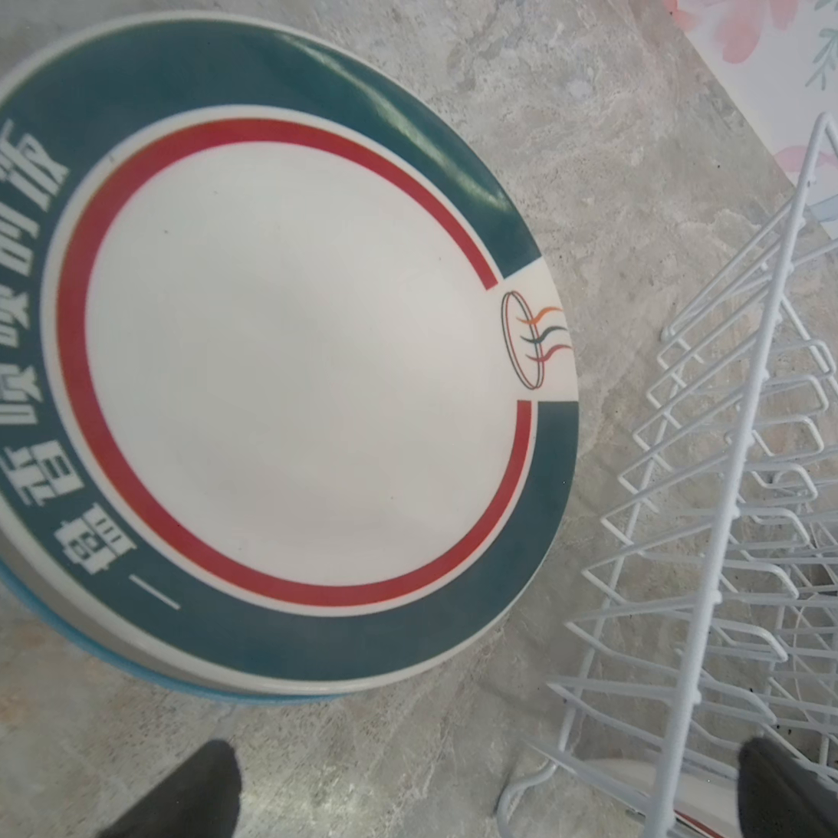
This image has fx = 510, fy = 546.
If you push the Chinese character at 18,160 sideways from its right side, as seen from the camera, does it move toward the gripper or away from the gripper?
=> Away from the gripper.
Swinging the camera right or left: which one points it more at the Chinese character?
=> Left.
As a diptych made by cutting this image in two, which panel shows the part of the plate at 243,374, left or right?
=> Left.
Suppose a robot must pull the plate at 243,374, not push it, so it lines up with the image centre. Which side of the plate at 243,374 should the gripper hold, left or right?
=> Right.
